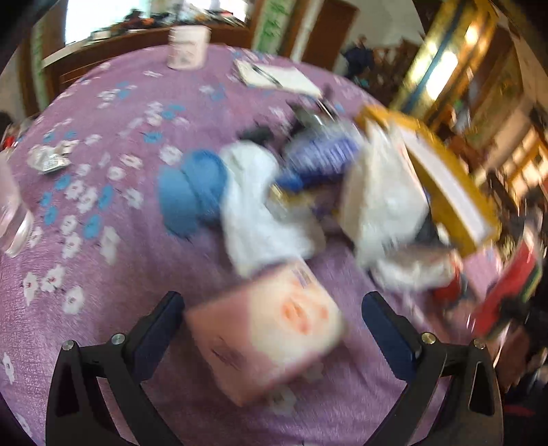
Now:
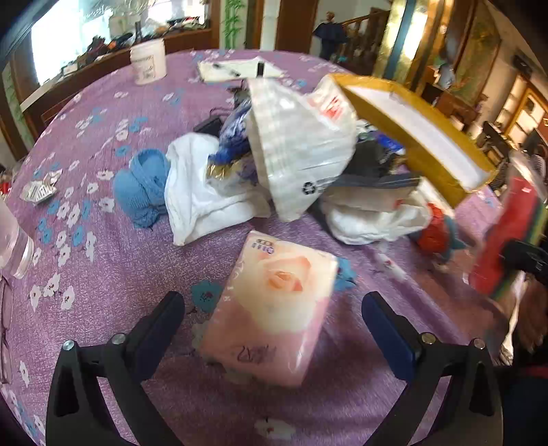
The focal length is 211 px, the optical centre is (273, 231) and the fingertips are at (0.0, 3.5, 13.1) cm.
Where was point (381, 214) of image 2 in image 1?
[415, 266]
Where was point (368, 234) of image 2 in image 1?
[402, 282]
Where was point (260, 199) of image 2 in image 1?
[320, 236]
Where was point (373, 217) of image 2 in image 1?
[409, 268]
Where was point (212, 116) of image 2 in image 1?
[261, 126]
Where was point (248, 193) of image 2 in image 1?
[311, 228]
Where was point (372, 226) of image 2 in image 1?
[407, 276]
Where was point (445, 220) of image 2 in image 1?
[460, 276]
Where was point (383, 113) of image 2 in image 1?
[414, 156]
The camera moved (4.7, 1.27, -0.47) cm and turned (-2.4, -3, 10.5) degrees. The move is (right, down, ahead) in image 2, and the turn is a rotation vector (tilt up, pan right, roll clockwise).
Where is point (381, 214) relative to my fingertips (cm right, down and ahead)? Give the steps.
Match in image 1: (415, 266)
Lens distortion: too large to triangulate
Estimated depth ≈ 14.1 cm
Right of the camera ≈ 8.0 cm
Down from the camera ≈ -1.2 cm
Offset = (right, down, depth) - fingertips = (8.0, -1.2, 14.1) - (0.0, 3.5, 13.1) = (8.0, -4.7, 1.0) cm
Between the fingers? no
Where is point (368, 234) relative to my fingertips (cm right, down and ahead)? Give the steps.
Match in image 1: (402, 282)
Lens distortion: too large to triangulate
Estimated depth ≈ 14.0 cm
Right of the camera ≈ 6.8 cm
Down from the camera ≈ 0.2 cm
Offset = (right, down, depth) - fingertips = (6.8, 0.2, 14.0) - (0.0, 3.5, 13.1) = (6.8, -3.3, 0.9) cm
Between the fingers? no
